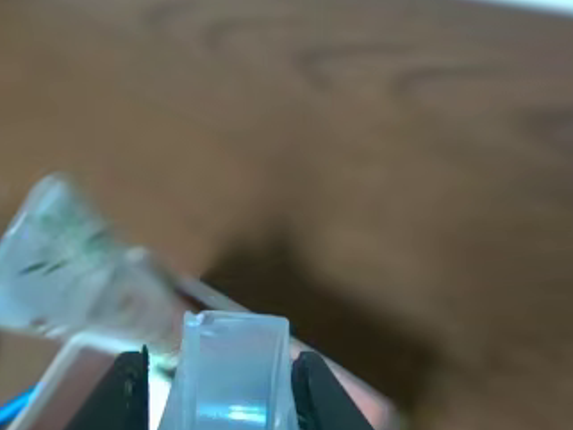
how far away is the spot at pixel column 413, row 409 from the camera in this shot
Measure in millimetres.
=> 386 mm
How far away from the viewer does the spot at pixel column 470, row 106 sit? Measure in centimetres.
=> 46.3 cm
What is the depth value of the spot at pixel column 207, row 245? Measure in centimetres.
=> 47.5 cm
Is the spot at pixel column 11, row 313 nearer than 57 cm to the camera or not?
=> yes
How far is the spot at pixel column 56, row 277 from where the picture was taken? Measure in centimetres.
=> 28.5 cm
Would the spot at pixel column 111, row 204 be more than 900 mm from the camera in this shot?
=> no
